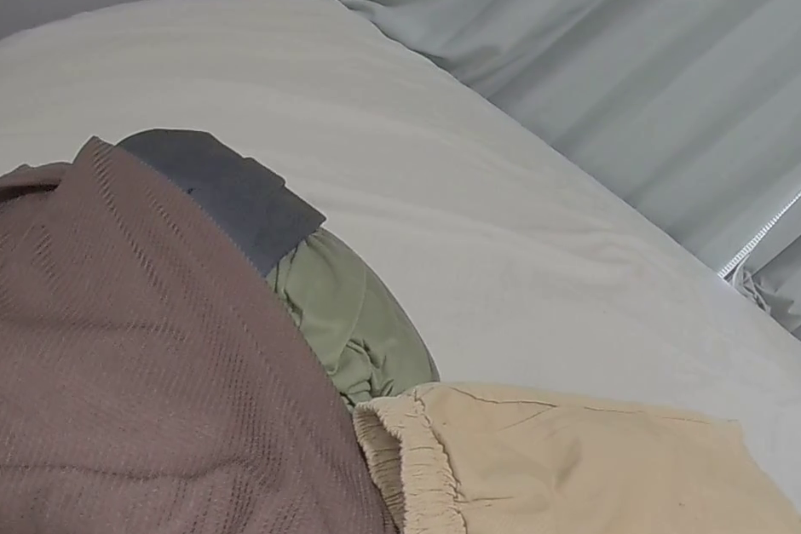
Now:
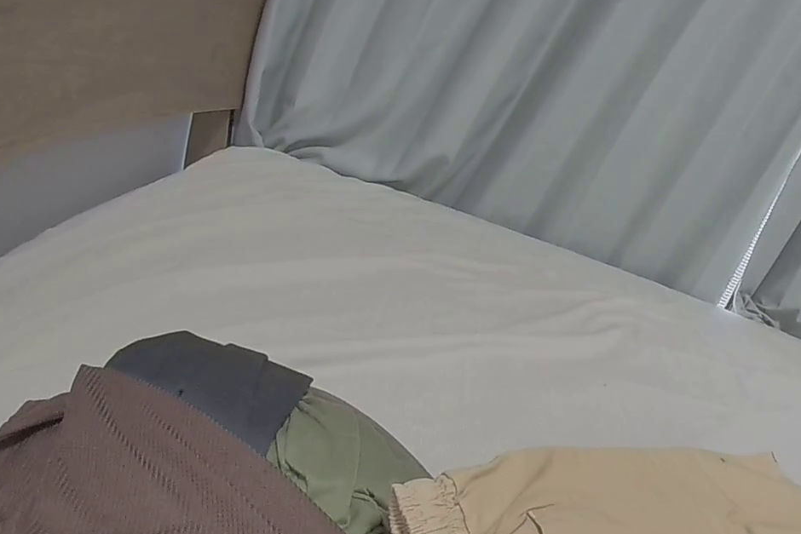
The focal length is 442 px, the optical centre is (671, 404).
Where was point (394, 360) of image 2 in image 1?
[407, 227]
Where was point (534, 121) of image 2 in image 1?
[597, 39]
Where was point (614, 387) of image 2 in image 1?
[612, 318]
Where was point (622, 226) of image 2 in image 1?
[649, 169]
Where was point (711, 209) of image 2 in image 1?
[740, 179]
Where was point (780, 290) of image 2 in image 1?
[781, 278]
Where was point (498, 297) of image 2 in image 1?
[517, 199]
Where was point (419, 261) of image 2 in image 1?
[448, 141]
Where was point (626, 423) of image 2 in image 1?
[617, 355]
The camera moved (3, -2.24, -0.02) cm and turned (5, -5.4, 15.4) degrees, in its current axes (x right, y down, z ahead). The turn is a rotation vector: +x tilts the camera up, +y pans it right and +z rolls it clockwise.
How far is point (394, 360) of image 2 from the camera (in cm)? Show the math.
In image 1: (407, 227)
Lens distortion: too large to triangulate
Depth by eye ~ 38.2 cm
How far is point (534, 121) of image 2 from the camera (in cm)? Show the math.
In image 1: (597, 39)
Lens distortion: too large to triangulate
Depth by eye ~ 93.1 cm
